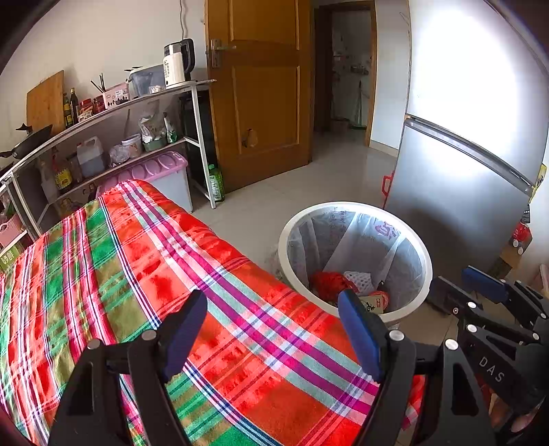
What's nearer the camera in this picture, the spot at (362, 389) or the spot at (113, 136)? -> the spot at (362, 389)
Let me know the depth of the spot at (321, 187). [centimeters] -> around 137.4 centimeters
Do you think the spot at (139, 320) or the spot at (354, 234) is closer to the camera? -> the spot at (139, 320)
what is distance of the spot at (309, 220) to the camera
[centimeters] -> around 35.9 centimeters
how far is the spot at (248, 102) from the spot at (139, 320) in real life
[centimeters] -> around 124.2 centimeters
How far apart, point to point, are the spot at (321, 187) and the spot at (113, 136) (centimeters)? -> around 141.1 centimeters
